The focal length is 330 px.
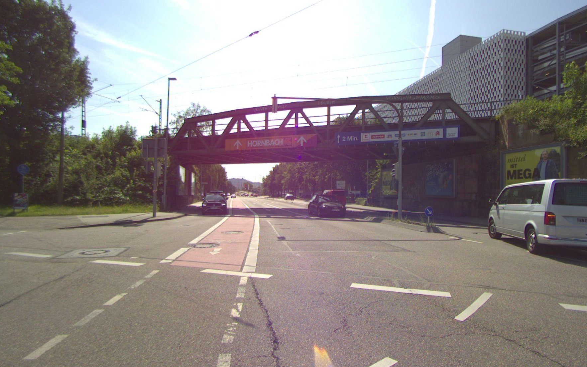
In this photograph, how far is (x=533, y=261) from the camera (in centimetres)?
735

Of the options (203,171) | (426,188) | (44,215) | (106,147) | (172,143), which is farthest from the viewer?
(203,171)

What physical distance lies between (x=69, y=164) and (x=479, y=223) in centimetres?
3087

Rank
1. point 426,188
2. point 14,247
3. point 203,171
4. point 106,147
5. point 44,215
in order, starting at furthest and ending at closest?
1. point 203,171
2. point 106,147
3. point 426,188
4. point 44,215
5. point 14,247

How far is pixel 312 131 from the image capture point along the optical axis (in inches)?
1054

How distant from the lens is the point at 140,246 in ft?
30.8

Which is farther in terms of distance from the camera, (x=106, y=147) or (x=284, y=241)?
(x=106, y=147)

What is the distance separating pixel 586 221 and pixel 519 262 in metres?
1.99

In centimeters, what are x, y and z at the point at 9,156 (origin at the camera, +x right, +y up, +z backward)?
(-2359, 214, -2795)

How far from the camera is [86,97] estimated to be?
2835cm

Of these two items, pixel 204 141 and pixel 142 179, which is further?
pixel 204 141

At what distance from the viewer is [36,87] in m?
25.0

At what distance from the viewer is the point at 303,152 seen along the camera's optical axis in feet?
112

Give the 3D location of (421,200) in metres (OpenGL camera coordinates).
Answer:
(11.21, -1.44, -28.26)

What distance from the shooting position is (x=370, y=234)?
12.1 metres

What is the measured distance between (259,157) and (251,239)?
29.4 meters

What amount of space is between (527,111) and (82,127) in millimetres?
42627

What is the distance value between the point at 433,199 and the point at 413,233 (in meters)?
15.7

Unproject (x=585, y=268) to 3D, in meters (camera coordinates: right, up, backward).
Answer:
(6.20, -1.72, -6.75)

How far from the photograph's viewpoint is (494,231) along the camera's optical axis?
1161cm

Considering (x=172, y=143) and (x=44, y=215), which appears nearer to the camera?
(x=44, y=215)

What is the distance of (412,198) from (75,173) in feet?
94.6

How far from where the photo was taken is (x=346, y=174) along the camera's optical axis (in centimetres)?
6279
